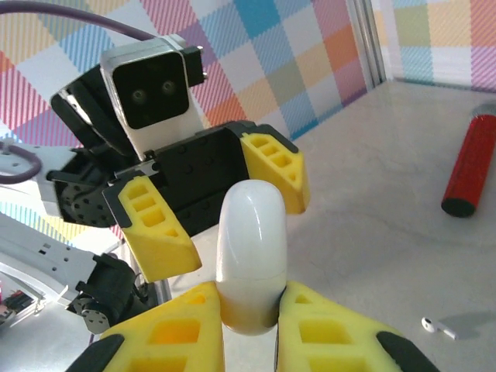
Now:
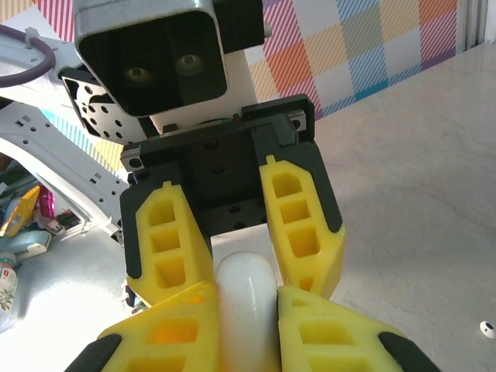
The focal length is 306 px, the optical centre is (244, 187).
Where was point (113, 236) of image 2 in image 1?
[70, 308]
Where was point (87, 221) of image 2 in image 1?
[40, 299]
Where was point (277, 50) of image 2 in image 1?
[214, 106]
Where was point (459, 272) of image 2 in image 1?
[399, 278]
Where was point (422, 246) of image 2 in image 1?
[365, 261]
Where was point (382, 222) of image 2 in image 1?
[329, 246]
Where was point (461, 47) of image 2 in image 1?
[370, 86]
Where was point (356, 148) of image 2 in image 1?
hidden
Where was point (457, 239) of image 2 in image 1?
[393, 249]
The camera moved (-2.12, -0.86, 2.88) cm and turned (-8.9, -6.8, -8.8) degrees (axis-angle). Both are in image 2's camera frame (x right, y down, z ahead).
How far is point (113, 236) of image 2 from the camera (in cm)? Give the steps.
In image 1: (70, 308)
Lens distortion: small
Corrected for the turn = (70, 308) rotated by (8.9, 6.8, 8.8) degrees = (110, 228)
Parallax in y = 228 - 236 = -8 px, too small to triangulate
Estimated depth ≈ 42.4 cm
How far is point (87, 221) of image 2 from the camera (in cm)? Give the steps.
In image 1: (40, 299)
Lens distortion: small
Corrected for the turn = (40, 299) rotated by (8.9, 6.8, 8.8) degrees = (85, 216)
Parallax in y = 216 - 221 = -5 px, too small to triangulate
Estimated depth ≈ 75.3 cm
